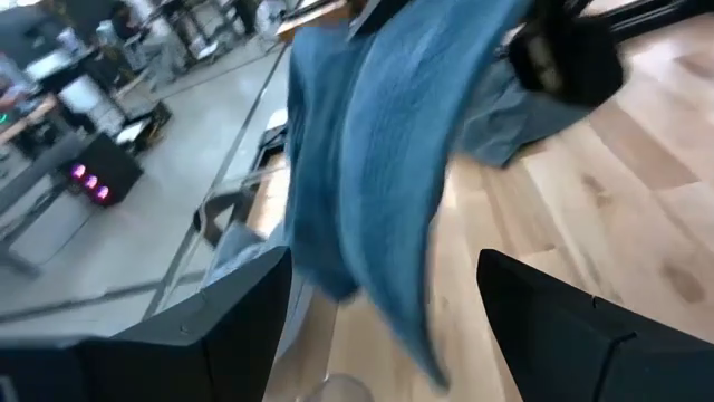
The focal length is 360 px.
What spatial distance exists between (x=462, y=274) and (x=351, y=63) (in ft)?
0.890

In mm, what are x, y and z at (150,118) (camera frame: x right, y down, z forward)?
(-2498, -1020, 4280)

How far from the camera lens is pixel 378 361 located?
1.093ft

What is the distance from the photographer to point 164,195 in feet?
9.775

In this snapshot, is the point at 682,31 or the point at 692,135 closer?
the point at 692,135

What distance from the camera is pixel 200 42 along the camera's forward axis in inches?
216.71

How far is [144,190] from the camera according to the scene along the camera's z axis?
3.215 metres

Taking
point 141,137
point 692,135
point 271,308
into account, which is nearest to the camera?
point 271,308

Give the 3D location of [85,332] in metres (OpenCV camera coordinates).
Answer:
(-1.560, 0.727, 2.034)

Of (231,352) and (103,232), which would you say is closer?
(231,352)

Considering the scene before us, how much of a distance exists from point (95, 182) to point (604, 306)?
154.16 inches

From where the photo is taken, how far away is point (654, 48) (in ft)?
1.677

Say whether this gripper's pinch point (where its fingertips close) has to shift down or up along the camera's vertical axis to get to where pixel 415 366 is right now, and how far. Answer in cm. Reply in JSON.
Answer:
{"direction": "down", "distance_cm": 12.4}

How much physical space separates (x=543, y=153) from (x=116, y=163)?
383.9 centimetres

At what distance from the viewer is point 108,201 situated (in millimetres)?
3253

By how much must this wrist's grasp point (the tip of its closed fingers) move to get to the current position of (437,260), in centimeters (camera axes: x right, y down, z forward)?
(7.4, 4.2, 28.0)

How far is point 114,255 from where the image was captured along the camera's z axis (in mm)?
2564

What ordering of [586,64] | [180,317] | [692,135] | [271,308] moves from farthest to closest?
1. [692,135]
2. [586,64]
3. [271,308]
4. [180,317]

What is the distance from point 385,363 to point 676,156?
36.3cm

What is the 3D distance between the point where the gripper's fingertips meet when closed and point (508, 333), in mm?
36

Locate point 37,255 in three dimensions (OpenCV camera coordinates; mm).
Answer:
(-2750, 433, 3052)

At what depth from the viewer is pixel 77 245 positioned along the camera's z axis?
2.928m

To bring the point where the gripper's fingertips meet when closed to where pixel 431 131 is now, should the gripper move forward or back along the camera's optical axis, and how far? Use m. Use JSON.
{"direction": "back", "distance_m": 0.022}

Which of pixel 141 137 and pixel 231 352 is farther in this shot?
pixel 141 137

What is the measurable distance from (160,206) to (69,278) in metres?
0.774

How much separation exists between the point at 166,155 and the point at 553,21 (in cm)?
406.6

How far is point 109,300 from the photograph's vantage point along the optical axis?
216.7 centimetres
